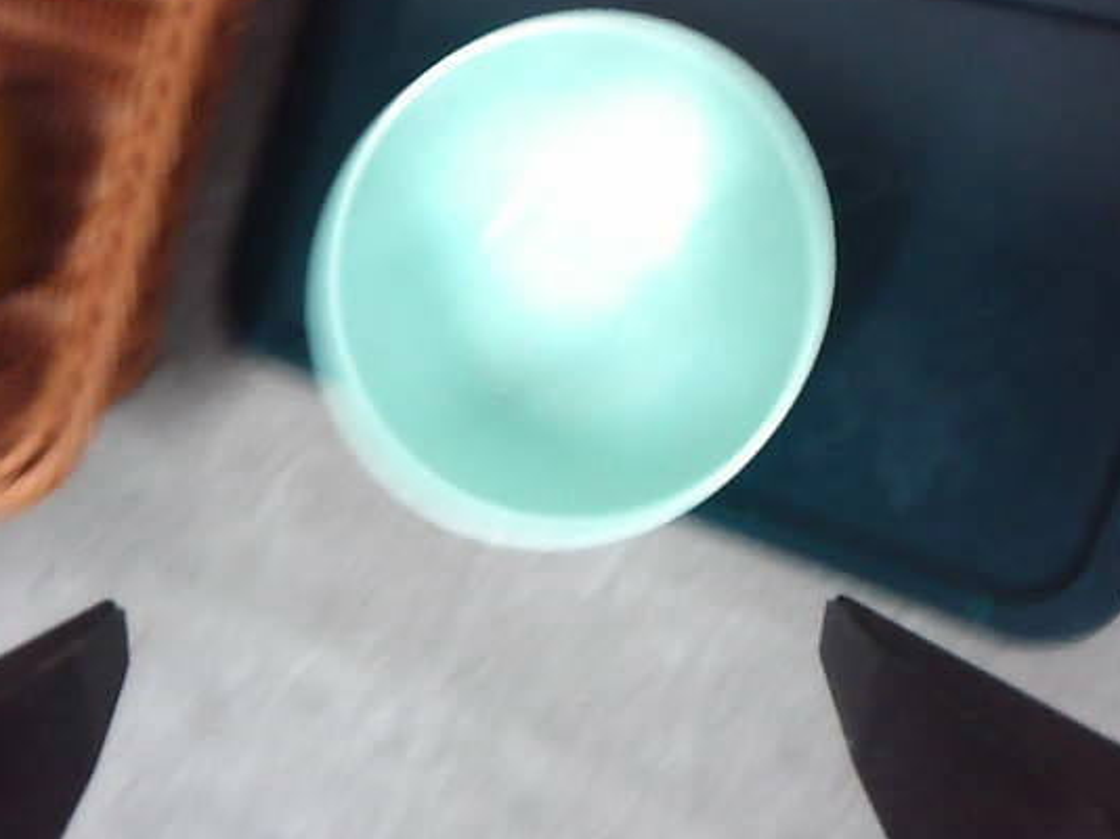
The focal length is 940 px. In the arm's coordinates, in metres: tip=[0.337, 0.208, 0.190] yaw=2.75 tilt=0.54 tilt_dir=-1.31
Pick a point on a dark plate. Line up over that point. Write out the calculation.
Dark plate: pixel (961, 321)
Going straight down, the gripper lands at: (663, 533)
Offset right in the image ~ 0.077 m
Offset up in the image ~ 0.059 m
Image right, in the arm's axes = (cos(yaw), sin(yaw)) = (cos(2.75), sin(2.75)) = (-0.924, 0.382)
Image up, in the arm's axes = (-sin(yaw), cos(yaw)) = (-0.382, -0.924)
Move = offset right * image right + offset up * image up = 0.077 * (-0.924, 0.382) + 0.059 * (-0.382, -0.924) = (-0.094, -0.025) m
Goal = tip + move = (0.337, 0.208) + (-0.094, -0.025) = (0.243, 0.183) m
Length of the move = sqrt((-0.094)**2 + (-0.025)**2) = 0.097 m
Lined up to begin with (within 0.02 m)? 0.097 >= 0.02, so no
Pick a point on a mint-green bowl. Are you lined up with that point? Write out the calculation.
Mint-green bowl: pixel (573, 280)
Going straight down, the gripper lands at: (663, 533)
Offset right in the image ~ -0.024 m
Offset up in the image ~ 0.073 m
Image right, in the arm's axes = (cos(yaw), sin(yaw)) = (cos(2.75), sin(2.75)) = (-0.924, 0.382)
Image up, in the arm's axes = (-sin(yaw), cos(yaw)) = (-0.382, -0.924)
Move = offset right * image right + offset up * image up = -0.024 * (-0.924, 0.382) + 0.073 * (-0.382, -0.924) = (-0.006, -0.077) m
Goal = tip + move = (0.337, 0.208) + (-0.006, -0.077) = (0.331, 0.131) m
Length of the move = sqrt((-0.006)**2 + (-0.077)**2) = 0.077 m
Lined up (within 0.02 m)? 0.077 >= 0.02, so no
